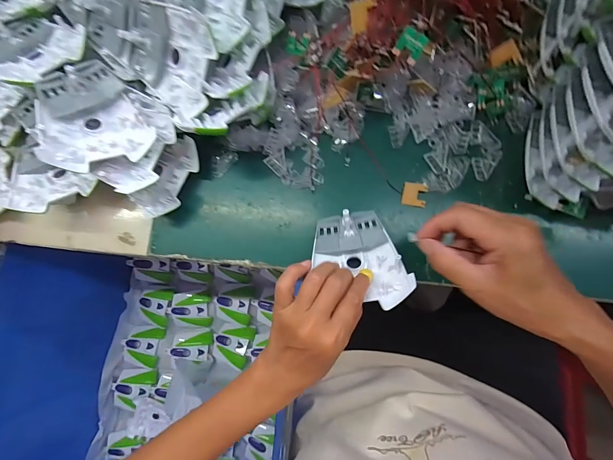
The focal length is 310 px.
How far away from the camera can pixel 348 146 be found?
371 mm

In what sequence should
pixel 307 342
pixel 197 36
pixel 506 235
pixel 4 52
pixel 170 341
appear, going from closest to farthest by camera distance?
pixel 506 235, pixel 307 342, pixel 197 36, pixel 4 52, pixel 170 341

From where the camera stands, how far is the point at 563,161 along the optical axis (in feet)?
0.924

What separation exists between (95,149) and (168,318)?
1.712 ft

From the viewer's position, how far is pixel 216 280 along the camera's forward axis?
2.433ft

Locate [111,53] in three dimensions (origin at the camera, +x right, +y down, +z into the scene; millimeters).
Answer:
(-220, -198, 346)

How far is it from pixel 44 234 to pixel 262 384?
34.5cm

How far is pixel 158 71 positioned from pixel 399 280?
33.6 cm

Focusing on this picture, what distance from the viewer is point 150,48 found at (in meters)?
0.326

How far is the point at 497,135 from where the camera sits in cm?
35.2

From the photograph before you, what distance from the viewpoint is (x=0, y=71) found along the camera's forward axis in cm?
31.9

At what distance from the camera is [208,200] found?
0.381 meters

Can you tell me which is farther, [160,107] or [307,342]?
[160,107]

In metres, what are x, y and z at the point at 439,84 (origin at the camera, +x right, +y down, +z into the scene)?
(0.150, -0.164, 0.346)

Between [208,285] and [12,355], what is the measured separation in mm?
355

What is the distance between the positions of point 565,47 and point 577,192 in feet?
0.456

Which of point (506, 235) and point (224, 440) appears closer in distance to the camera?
point (506, 235)

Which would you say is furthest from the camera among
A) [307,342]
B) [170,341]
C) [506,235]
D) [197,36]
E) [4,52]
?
[170,341]

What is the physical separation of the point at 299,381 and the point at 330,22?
0.385m

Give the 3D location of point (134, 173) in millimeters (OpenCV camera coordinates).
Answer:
(-184, -61, 330)

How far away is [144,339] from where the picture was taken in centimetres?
73.4

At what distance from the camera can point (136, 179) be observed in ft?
1.084

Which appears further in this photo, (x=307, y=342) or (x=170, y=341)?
(x=170, y=341)
